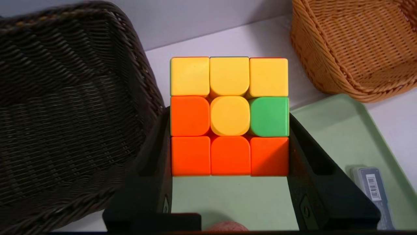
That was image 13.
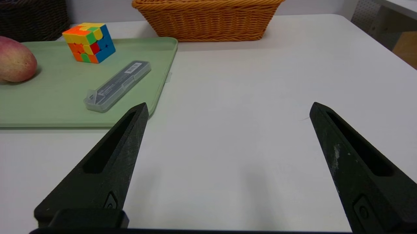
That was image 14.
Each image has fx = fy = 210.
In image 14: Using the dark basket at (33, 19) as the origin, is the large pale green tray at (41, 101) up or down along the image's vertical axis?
down
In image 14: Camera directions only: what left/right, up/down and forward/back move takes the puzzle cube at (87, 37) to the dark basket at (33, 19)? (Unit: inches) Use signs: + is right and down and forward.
-6.3, -2.8, 3.1
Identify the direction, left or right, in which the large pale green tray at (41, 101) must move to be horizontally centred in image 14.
right
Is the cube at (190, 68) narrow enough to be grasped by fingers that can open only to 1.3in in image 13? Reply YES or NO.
YES
